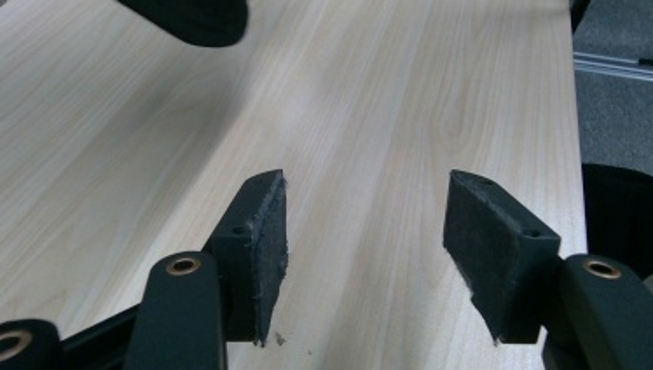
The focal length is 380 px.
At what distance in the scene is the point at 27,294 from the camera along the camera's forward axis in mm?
189

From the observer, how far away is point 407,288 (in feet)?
0.580

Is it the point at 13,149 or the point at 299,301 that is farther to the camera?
the point at 13,149

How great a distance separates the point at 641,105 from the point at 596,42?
0.993ft

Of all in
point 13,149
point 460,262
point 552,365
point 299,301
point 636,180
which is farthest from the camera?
point 636,180

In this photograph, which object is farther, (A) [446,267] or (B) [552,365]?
(A) [446,267]

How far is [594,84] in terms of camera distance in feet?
3.749

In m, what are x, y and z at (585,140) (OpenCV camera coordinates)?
(0.718, -0.123, 1.026)

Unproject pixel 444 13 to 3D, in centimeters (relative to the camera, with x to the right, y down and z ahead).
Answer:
(9.5, -13.9, 29.9)

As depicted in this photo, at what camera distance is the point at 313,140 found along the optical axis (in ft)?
0.763

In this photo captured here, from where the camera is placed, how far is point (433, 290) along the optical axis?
0.175 m

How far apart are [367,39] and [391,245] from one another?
0.171 m

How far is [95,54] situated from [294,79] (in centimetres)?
16.6

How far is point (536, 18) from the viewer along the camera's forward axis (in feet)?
0.944

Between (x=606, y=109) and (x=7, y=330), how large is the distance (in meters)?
1.369

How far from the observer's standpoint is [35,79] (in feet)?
0.939

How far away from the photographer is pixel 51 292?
189mm

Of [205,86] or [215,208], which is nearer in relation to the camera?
[215,208]

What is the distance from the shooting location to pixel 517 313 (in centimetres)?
7.7

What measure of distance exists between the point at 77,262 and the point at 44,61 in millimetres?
196

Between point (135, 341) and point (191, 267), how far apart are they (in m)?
0.018

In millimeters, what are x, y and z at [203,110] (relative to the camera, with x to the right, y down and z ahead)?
(-82, -50, 254)

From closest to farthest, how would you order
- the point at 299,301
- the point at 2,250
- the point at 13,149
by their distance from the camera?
the point at 299,301 < the point at 2,250 < the point at 13,149
